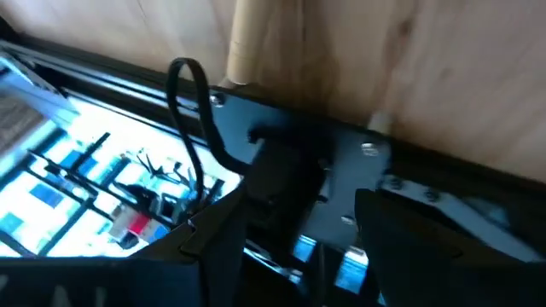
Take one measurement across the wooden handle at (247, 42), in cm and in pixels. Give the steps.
Physical size ≈ 1.6 cm
Edges: (230, 38), (261, 46)
Apparent size = √((261 - 230)² + (46 - 38)²) = 32 px
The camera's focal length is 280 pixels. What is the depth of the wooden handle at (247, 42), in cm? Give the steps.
Distance from the camera = focal length · physical size / apparent size = 280 · 1.6 / 32 = 14.0 cm
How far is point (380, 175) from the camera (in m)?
0.169
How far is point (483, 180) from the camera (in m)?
0.149
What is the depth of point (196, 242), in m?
0.065
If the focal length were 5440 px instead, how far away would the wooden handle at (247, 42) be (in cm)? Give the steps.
Distance from the camera = focal length · physical size / apparent size = 5440 · 1.6 / 32 = 272.0 cm
